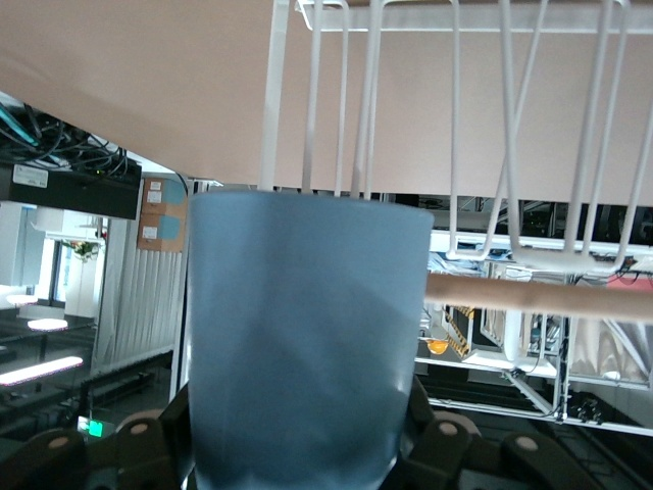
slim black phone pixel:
no slim black phone in this image
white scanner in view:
nope
